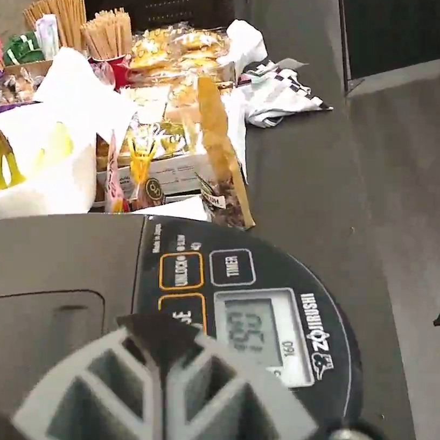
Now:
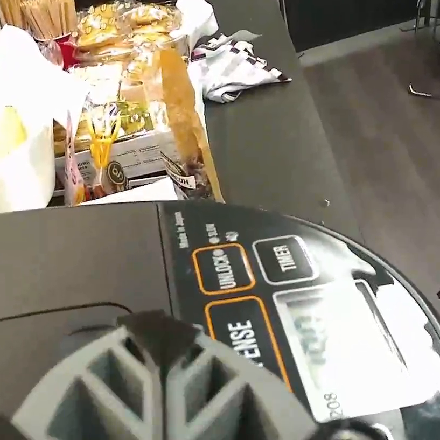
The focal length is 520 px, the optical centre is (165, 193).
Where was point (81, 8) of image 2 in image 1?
[137, 32]
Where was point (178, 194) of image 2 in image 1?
[206, 212]
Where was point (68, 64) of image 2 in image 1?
[120, 85]
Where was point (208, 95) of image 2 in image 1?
[250, 119]
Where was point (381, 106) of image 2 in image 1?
[439, 136]
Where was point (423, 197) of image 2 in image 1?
out of view
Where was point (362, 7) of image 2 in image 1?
[426, 35]
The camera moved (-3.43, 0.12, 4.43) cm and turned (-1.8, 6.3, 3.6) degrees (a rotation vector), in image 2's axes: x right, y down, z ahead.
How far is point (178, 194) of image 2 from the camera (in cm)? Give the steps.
In image 1: (206, 212)
Lens distortion: small
With the camera's turn undone = (206, 212) rotated by (1.8, -6.3, -3.6) degrees = (149, 195)
Disparity in x = 149 - 178 = -29 px
Pixels from centre = 149 - 165 = -16 px
Depth = (focal length × move right - pixels from centre × move ahead) / disparity = (520 × (-3.43) - (-16) × 4.43) / (-29) = (-1783.6 - (-70.88)) / (-29) = -1712.72 / (-29) = 59.1 cm
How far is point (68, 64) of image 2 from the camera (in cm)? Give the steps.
In image 1: (120, 85)
Lens distortion: small
With the camera's turn undone = (120, 85) rotated by (1.8, -6.3, -3.6) degrees = (54, 71)
Disparity in x = 54 - 68 = -14 px
Pixels from centre = 54 - 165 = -111 px
Depth = (focal length × move right - pixels from centre × move ahead) / disparity = (520 × (-3.43) - (-111) × 4.43) / (-14) = (-1783.6 - (-491.73)) / (-14) = -1291.87 / (-14) = 92.3 cm
